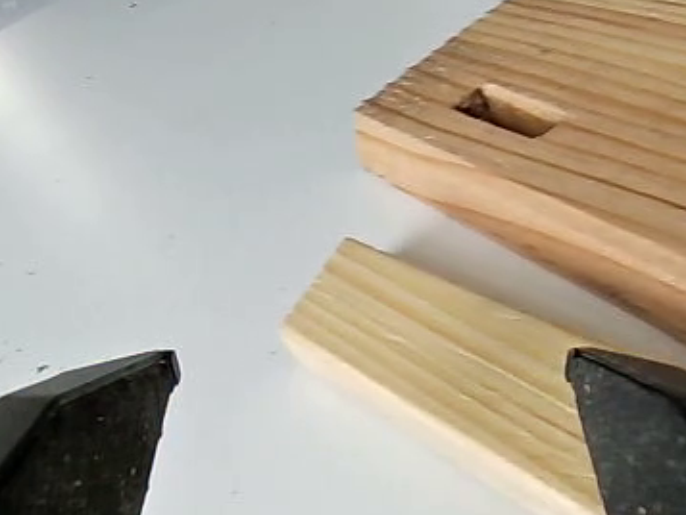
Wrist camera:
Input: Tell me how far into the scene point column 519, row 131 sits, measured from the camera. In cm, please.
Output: 19.5 cm.
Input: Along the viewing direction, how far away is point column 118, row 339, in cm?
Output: 20.3 cm.
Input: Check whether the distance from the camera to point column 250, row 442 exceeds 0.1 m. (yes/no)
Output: Yes.
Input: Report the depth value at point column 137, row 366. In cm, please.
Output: 8.5 cm.
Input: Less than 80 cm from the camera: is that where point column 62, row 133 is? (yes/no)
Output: Yes.
